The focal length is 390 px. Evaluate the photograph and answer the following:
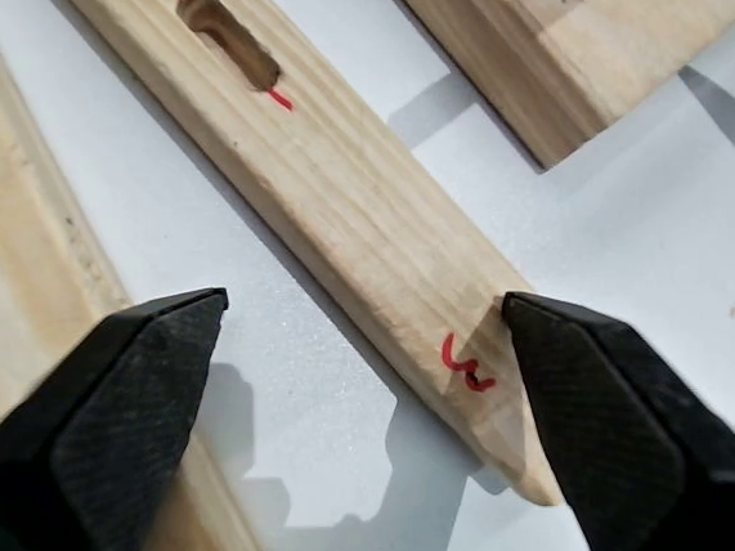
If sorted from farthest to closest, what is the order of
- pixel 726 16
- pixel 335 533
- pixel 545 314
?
pixel 726 16 → pixel 335 533 → pixel 545 314

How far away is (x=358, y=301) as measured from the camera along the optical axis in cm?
10.3

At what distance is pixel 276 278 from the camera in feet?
0.367

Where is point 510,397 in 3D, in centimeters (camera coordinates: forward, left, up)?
(10.1, -3.7, -3.2)

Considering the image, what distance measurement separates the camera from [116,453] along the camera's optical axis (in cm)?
5.9

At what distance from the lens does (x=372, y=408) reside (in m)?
0.108

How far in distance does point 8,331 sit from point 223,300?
0.149 feet

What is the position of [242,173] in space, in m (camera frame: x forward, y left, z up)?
(0.108, 0.034, 0.028)

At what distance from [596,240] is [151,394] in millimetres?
135

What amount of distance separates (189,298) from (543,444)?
80 mm

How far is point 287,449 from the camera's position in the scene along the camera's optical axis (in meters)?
0.103

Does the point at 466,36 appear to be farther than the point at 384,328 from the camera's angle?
Yes

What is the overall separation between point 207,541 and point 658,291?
15.0 cm

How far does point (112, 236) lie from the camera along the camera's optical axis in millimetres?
109

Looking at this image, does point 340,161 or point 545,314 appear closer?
point 545,314

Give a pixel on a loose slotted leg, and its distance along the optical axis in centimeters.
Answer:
(331,189), 10.6 centimeters

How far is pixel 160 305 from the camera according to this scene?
0.078 meters

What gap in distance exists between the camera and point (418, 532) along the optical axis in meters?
0.103
